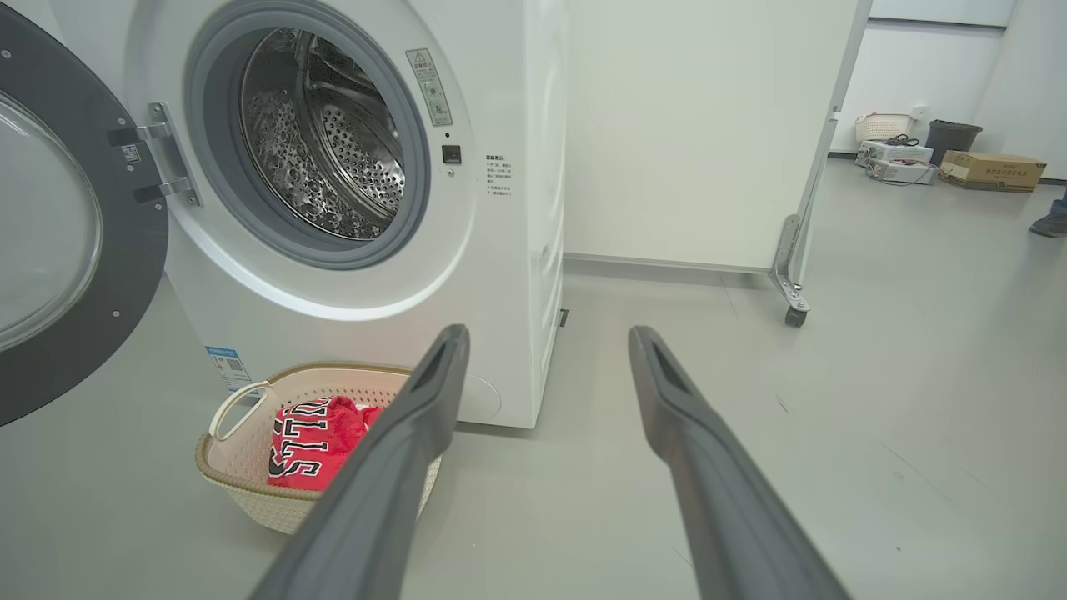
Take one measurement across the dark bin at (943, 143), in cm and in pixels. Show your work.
Real size ≈ 24.9 cm
Edges: (926, 140), (969, 148)
Size in the image = √((969 − 926)² + (148 − 140)²) = 44 px
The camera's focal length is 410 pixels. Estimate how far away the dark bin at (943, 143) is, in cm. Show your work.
Distance = focal length × real size ÷ size in the image = 410 × 24.9 ÷ 44 = 232.0 cm
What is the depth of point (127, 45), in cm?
46.9
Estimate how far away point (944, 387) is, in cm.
81.4
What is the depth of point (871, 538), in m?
0.548
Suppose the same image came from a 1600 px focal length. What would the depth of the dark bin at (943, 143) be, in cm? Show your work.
Distance = focal length × real size ÷ size in the image = 1600 × 24.9 ÷ 44 = 905.5 cm
